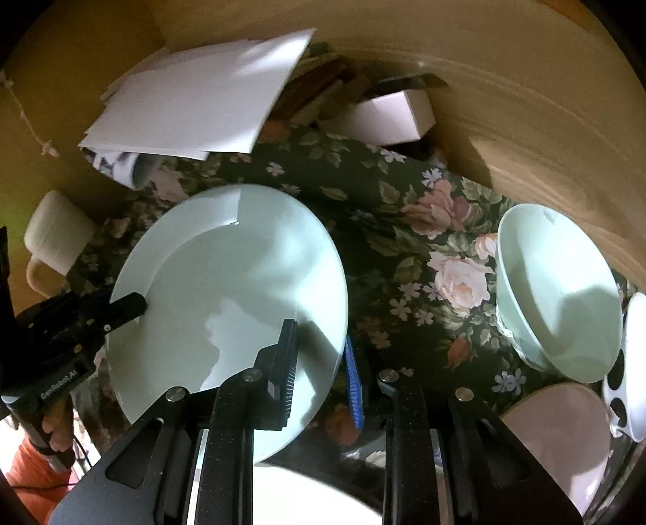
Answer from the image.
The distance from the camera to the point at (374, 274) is eighteen centimetres.
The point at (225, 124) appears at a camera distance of ten centimetres.
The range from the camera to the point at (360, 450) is thirteen centimetres.
